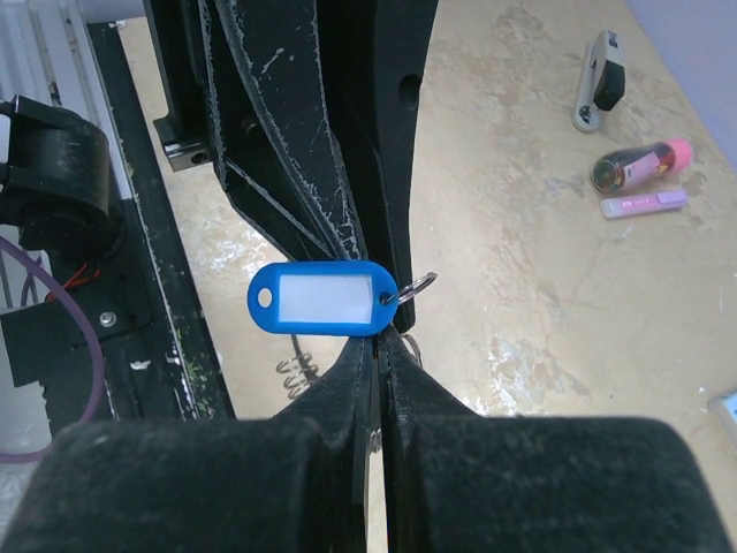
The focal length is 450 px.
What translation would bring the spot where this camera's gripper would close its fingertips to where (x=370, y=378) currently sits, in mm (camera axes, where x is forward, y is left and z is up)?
(-52, 0, -5)

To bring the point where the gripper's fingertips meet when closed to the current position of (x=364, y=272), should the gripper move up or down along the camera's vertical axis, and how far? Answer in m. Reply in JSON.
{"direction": "up", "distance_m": 0.019}

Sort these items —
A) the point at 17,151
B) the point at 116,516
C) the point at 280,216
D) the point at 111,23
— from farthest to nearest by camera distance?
the point at 111,23 → the point at 17,151 → the point at 280,216 → the point at 116,516

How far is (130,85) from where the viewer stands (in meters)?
0.496

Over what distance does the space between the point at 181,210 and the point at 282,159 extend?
387 mm

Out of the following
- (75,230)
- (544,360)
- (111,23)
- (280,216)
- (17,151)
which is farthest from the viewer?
(111,23)

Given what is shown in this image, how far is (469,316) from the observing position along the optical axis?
0.477 metres

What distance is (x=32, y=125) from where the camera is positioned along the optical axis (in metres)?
0.299

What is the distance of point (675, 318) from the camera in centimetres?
52.2

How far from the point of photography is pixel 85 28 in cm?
50.8

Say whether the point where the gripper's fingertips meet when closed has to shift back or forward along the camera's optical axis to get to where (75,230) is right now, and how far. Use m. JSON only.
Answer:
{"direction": "forward", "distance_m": 0.178}

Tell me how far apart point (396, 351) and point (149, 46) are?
0.563m

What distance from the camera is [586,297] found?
1.671ft

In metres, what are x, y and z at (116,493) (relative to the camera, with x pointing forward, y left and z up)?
(0.031, 0.018, -0.015)

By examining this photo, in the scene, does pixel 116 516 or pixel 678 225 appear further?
pixel 678 225

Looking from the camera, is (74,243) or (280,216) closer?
(280,216)

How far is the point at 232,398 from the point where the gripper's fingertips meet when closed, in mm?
304

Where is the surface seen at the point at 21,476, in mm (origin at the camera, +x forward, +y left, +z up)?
(359, 285, -156)

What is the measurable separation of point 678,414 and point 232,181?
20.90 inches

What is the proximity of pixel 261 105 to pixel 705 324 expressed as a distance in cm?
59.8

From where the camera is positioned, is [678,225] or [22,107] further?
[678,225]

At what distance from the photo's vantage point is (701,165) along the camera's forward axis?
1.992 feet

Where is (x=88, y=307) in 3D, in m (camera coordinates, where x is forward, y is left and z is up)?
(0.401, 0.258, -0.022)

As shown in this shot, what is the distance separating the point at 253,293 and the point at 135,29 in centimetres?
53.8

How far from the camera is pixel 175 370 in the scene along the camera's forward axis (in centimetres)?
40.9

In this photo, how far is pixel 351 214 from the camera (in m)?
0.132

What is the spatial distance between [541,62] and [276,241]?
0.594 meters
